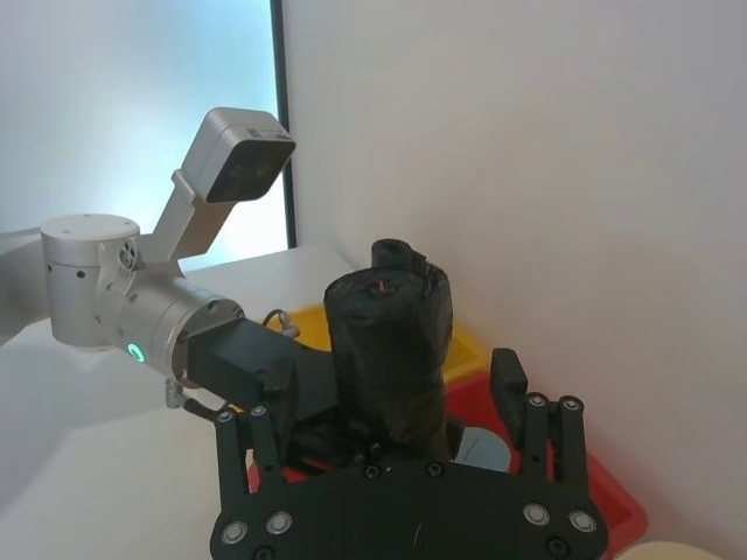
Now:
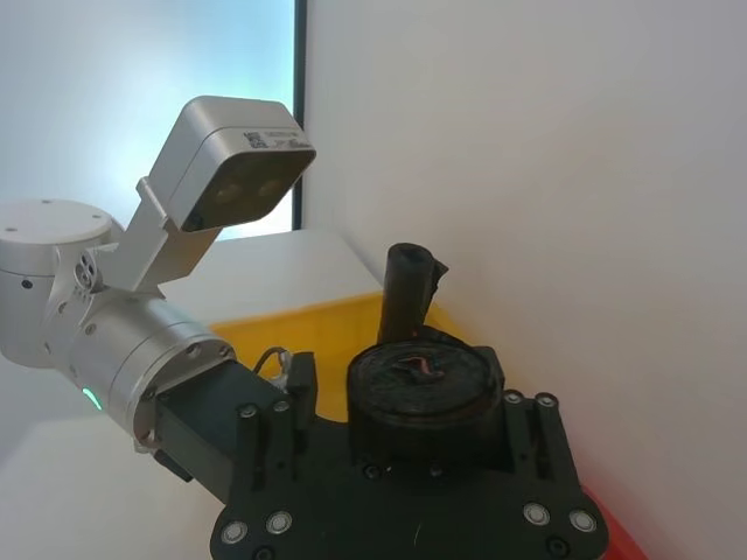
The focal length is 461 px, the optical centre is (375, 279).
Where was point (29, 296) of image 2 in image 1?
[83, 284]
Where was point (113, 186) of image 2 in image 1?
hidden
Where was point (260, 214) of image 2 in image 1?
[259, 193]
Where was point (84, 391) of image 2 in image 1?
[129, 347]
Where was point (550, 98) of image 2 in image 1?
[493, 101]
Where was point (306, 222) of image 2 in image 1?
[300, 240]
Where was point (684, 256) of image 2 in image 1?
[608, 215]
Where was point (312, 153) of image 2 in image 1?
[293, 144]
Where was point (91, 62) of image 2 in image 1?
[95, 110]
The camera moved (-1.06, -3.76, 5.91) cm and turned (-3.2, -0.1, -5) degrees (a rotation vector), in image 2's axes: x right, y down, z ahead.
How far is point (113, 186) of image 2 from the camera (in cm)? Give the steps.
Match in image 1: hidden, so can't triangulate
Depth by eye ≈ 83.8 cm
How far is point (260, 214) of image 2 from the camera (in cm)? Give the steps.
Match in image 1: (259, 193)
Lens distortion: small
Corrected for the turn = (259, 193) rotated by (3.2, 0.1, 5) degrees = (268, 156)
Shift in y = 156 − 214 = -58 px
Pixels from centre = 156 − 279 = -123 px
Depth = (focal length × move down − pixels from centre × move ahead) ÷ shift = (461 × (-3.76) − (-123) × 5.91) ÷ (-58) = (-1733.36 − (-726.93)) ÷ (-58) = -1006.43 ÷ (-58) = 17.4 cm
